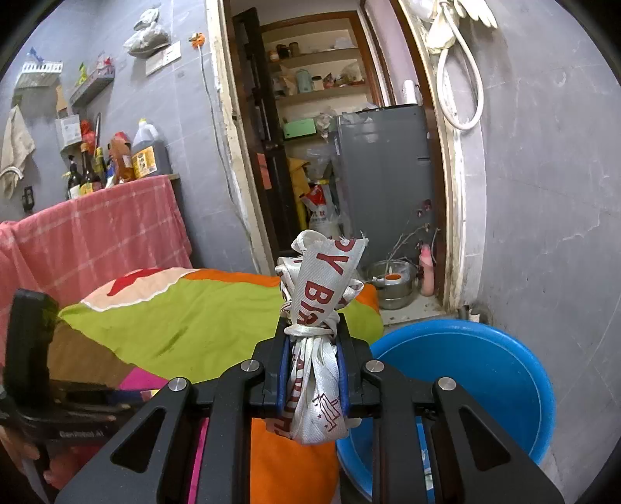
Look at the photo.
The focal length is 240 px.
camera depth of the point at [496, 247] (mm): 624
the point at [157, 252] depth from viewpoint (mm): 577
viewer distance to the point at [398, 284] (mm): 925
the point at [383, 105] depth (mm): 1522
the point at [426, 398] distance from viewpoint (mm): 61
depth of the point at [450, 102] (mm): 539
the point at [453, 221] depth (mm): 723
